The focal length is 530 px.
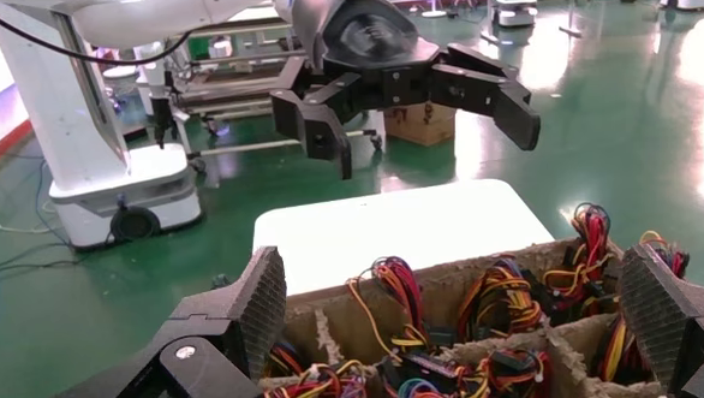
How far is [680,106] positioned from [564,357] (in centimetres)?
351.9

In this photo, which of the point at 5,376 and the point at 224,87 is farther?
the point at 224,87

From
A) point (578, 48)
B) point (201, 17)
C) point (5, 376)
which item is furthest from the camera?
point (578, 48)

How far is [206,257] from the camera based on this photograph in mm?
2376

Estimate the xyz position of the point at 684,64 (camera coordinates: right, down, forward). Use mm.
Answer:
(2635, -1076, 3924)

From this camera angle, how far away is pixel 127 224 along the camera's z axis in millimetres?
2491

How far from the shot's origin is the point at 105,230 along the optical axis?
2493 mm

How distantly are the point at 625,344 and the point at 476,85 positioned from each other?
0.864 feet

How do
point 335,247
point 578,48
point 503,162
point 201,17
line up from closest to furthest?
point 201,17
point 335,247
point 503,162
point 578,48

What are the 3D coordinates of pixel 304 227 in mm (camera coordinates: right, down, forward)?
(-93, 61, 1095)

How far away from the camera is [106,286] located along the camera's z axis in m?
2.260

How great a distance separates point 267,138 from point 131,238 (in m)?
1.238

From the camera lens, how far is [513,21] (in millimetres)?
5801

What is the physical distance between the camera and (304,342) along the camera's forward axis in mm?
478

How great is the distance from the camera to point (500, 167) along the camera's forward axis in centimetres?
281.8

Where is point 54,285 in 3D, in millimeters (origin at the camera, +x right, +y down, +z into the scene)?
(-1226, 366, 2314)

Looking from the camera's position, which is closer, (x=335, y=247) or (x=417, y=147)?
(x=335, y=247)

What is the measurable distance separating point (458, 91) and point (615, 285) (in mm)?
250

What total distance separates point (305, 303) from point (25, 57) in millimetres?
2067

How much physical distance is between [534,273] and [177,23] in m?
0.472

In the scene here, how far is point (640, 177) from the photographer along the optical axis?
2521 mm

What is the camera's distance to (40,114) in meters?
2.195

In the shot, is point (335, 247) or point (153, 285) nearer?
point (335, 247)
